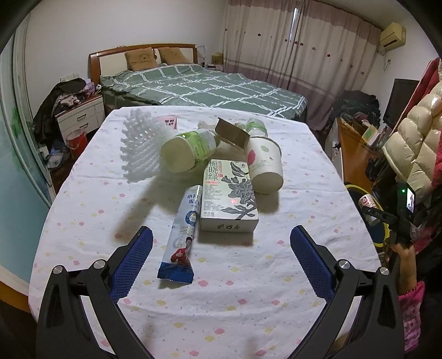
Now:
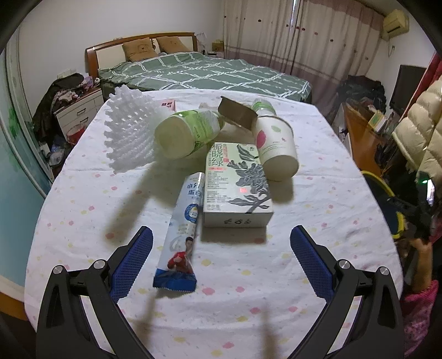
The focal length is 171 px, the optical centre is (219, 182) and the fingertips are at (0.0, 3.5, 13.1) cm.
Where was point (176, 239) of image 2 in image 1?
[178, 239]
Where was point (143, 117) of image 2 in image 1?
[151, 136]
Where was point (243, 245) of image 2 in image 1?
[233, 246]
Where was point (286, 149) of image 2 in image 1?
[273, 167]
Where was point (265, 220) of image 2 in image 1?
[251, 227]
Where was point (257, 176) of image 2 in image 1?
[246, 190]
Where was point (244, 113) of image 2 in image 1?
[238, 134]
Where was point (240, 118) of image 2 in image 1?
[234, 138]
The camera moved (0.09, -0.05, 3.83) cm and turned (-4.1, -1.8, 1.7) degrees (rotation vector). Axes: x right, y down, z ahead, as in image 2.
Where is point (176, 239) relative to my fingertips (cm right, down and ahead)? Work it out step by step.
Same point in image 1: (178, 239)
Lens distortion: too large to triangulate
Depth by eye ≈ 14.1 cm
Right of the camera ≈ -3.7 cm
Down from the camera ≈ 5.1 cm
Offset = (right, down, depth) - fingertips = (-3.7, 5.1, 14.1) - (0.0, 3.5, 13.1) = (-3.7, 1.6, 1.0) cm
Between the fingers? no
